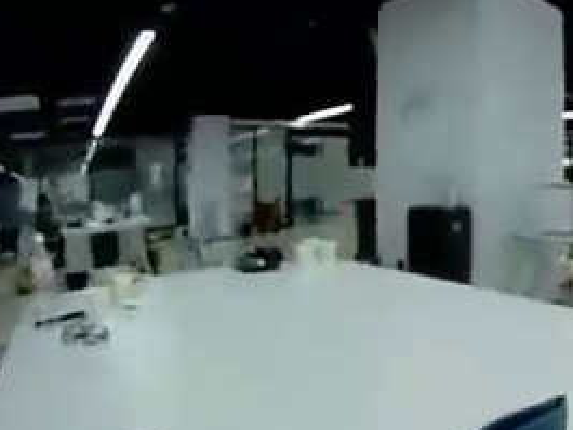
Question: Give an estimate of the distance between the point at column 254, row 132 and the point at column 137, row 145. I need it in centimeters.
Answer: Straight line: 165.6 centimeters.

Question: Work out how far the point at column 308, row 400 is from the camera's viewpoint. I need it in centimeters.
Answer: Maybe 59.8 centimeters.

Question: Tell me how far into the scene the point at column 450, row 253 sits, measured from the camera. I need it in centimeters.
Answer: Roughly 255.5 centimeters.

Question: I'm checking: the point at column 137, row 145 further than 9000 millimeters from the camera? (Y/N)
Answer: N

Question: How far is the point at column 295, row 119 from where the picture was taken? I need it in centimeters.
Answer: Estimated at 625.7 centimeters.

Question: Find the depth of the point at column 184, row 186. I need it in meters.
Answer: Looks like 6.154 meters.

